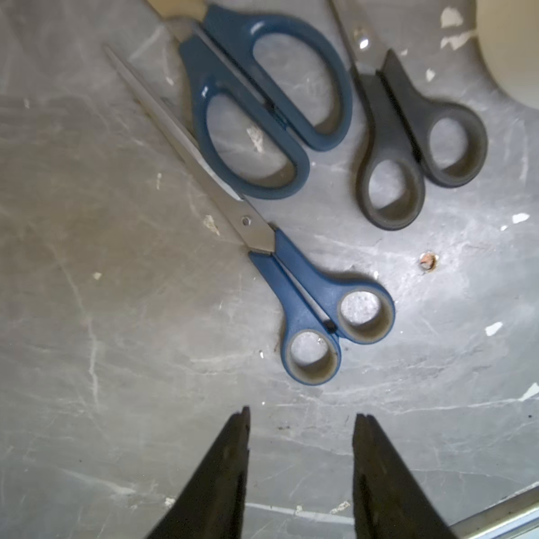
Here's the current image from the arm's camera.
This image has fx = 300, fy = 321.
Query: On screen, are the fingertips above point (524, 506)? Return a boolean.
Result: true
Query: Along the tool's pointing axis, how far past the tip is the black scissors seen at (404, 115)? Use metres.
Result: 0.081 metres
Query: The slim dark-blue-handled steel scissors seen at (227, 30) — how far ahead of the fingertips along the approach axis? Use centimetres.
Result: 8.0 centimetres
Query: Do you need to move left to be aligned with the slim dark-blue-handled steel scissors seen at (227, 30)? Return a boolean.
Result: true
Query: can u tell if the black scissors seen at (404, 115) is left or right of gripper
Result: right
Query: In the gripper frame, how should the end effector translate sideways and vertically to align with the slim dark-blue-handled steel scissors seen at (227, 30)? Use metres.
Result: left 0.027 metres / up 0.110 metres
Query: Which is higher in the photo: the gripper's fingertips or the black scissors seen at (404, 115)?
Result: the black scissors seen at (404, 115)
